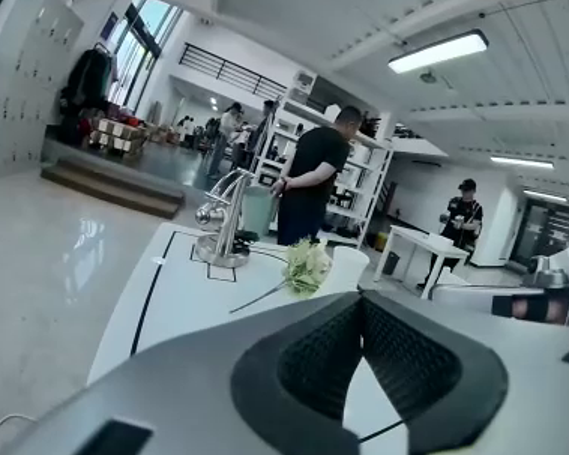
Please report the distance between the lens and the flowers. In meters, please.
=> 0.56 meters
